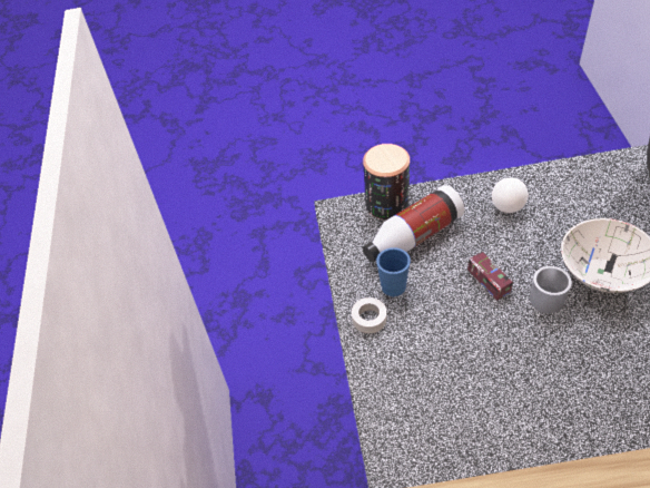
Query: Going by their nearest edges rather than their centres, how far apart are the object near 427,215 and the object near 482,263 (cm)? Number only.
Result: 7.6
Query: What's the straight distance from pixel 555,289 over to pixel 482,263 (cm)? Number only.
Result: 11.4
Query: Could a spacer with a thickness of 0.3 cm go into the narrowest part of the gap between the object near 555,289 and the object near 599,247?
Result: yes
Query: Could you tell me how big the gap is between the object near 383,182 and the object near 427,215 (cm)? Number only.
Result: 1.7
